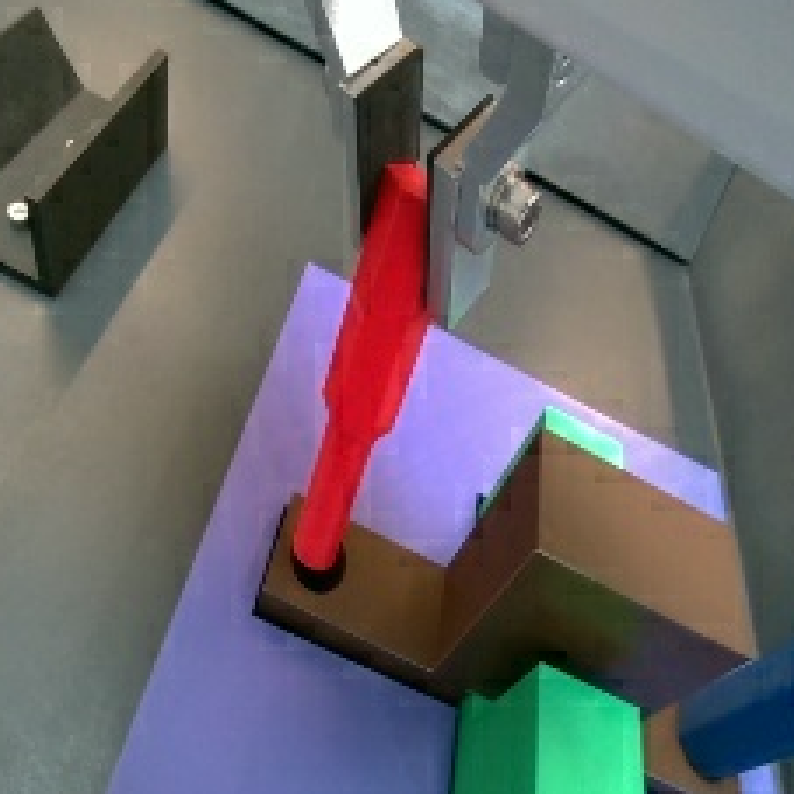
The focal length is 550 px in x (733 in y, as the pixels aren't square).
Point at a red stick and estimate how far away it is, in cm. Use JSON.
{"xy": [386, 323], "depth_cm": 14.9}
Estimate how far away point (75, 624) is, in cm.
21.3
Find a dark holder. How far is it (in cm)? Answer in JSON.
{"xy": [33, 138], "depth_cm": 31.4}
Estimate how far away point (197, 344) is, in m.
0.29
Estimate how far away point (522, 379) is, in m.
0.28
